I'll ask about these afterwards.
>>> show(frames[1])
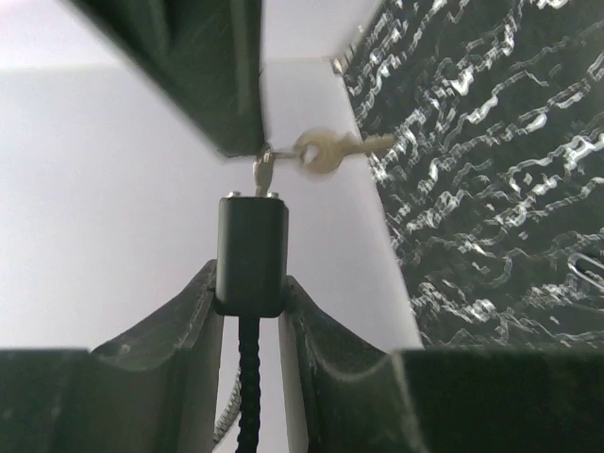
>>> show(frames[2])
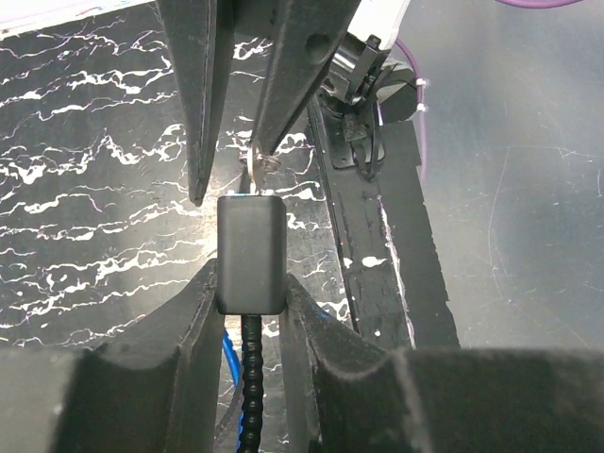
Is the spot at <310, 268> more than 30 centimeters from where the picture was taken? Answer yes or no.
yes
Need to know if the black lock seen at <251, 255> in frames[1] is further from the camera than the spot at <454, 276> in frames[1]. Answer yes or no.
no
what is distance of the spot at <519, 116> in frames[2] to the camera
As far as I can tell, the spot at <519, 116> in frames[2] is 57.6 centimeters from the camera.
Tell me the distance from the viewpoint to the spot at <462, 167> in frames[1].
The range from the camera to the spot at <462, 167> in frames[1] is 60.7 centimeters.
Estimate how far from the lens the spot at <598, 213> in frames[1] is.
Seen from the camera, the spot at <598, 213> in frames[1] lies at a depth of 44.0 centimeters.
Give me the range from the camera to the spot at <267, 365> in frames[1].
The distance between the lens and the spot at <267, 365> in frames[1] is 69.4 centimeters.
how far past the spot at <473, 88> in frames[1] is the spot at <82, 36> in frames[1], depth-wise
With the spot at <473, 88> in frames[1] set to zero depth, the spot at <82, 36> in frames[1] sits at 13.9 centimeters.
